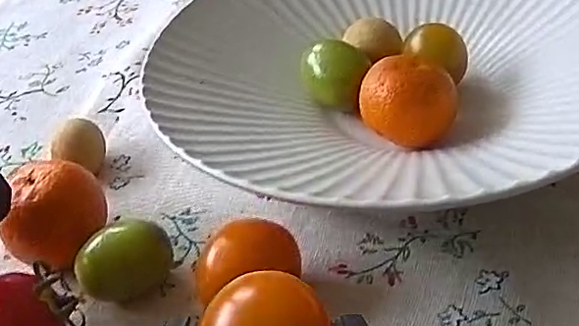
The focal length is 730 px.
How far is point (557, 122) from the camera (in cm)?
24.3
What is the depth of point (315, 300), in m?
0.137
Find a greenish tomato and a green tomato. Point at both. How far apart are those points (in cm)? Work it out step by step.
Greenish tomato: at (126, 260), depth ~ 24.0 cm
Green tomato: at (335, 74), depth ~ 29.1 cm
Gap across the image ~ 10.1 cm
Depth gap = 29.1 - 24.0 = 5.1 cm
Distance = sqrt(gap across the image**2 + depth gap**2) = sqrt(10.1**2 + 5.1**2) = 11.3 cm
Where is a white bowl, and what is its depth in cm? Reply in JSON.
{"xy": [565, 8], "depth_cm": 29.3}
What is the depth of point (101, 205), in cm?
26.8
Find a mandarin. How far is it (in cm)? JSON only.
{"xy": [408, 101], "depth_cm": 25.9}
